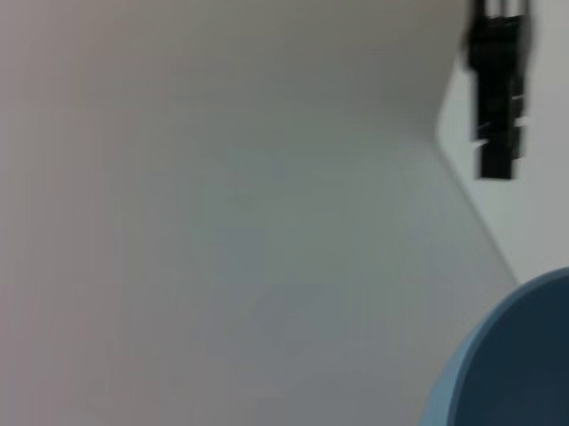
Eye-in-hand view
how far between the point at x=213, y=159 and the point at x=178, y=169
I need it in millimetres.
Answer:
44mm
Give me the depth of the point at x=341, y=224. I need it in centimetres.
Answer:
57.8cm
